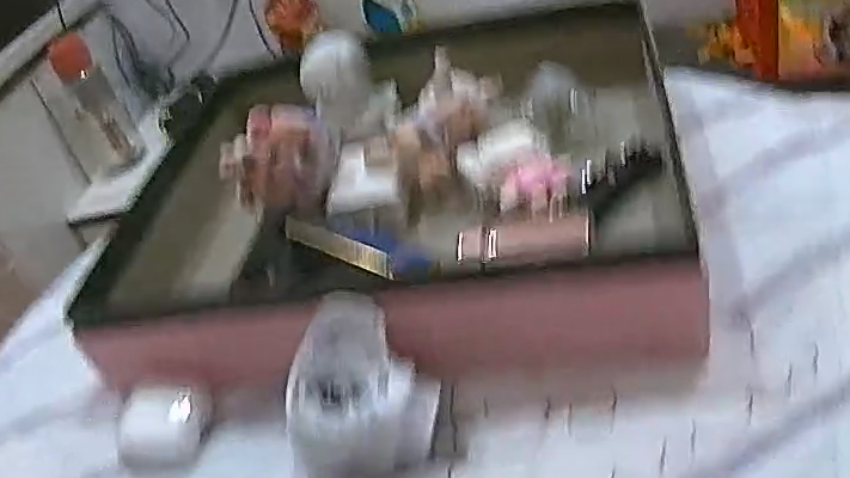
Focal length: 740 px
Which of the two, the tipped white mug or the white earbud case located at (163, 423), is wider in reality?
the tipped white mug
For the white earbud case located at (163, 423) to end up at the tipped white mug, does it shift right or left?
right
